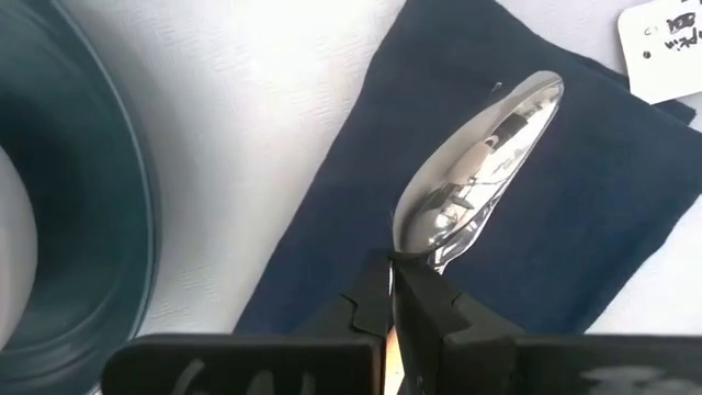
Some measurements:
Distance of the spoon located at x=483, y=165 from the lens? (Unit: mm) Around 100 mm
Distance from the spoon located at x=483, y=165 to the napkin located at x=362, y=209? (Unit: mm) Around 55 mm
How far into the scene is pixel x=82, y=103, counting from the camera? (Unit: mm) Around 139 mm
